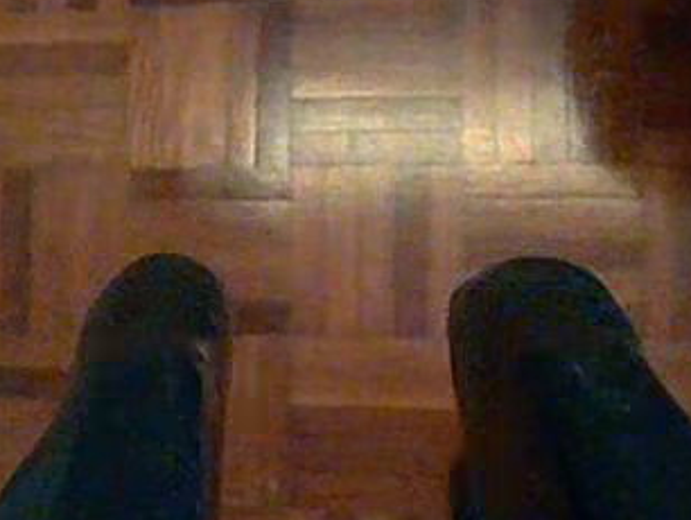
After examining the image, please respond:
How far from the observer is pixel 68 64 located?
2.154ft

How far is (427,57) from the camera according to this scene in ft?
2.121

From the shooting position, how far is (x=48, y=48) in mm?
657

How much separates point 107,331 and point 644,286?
23.55 inches

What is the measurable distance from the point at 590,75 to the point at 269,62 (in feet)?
0.730

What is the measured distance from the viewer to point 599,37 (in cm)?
64.2

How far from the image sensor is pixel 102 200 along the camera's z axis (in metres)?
0.651

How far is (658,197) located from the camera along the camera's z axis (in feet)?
2.095

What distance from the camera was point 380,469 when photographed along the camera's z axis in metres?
0.637

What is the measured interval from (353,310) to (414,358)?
0.053m

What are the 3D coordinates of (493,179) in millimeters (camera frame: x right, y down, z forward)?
(101, -55, 642)

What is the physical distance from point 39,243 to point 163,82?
5.80 inches

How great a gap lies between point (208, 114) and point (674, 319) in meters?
0.352

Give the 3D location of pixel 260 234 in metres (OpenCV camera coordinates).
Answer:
(-0.061, -0.018, 0.647)

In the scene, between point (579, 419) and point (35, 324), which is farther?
point (35, 324)

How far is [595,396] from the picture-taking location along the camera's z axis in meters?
0.072

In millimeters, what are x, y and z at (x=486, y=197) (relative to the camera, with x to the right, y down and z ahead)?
(96, -43, 641)

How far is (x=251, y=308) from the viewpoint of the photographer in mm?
644

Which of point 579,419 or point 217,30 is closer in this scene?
point 579,419

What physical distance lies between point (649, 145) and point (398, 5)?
197mm

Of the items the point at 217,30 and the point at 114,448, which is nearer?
the point at 114,448
